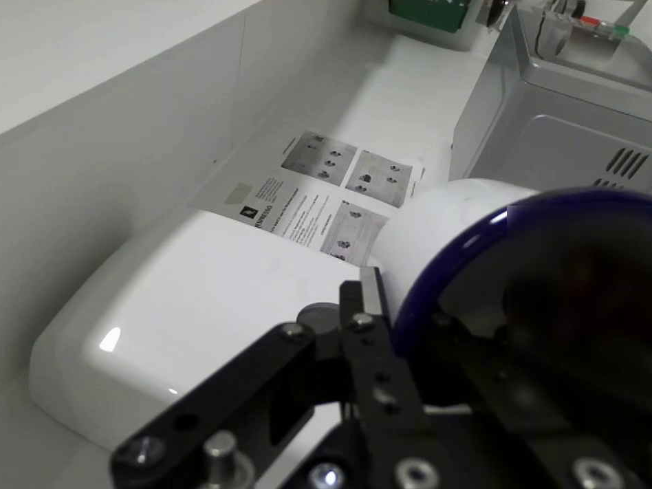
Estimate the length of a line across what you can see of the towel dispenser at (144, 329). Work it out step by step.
Actual size ≈ 29.2 cm
Edge pixels: (35, 402), (281, 239)
Apparent size = √((281 - 35)² + (402 - 239)²) = 295 px
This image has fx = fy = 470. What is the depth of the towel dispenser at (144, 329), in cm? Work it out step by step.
Depth = focal length × actual size / apparent size = 470 × 29.2 / 295 = 46.5 cm
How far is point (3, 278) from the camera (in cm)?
39.8
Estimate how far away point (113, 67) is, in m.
0.438
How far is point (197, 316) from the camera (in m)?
0.433
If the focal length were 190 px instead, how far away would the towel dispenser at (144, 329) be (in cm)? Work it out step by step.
Depth = focal length × actual size / apparent size = 190 × 29.2 / 295 = 18.8 cm
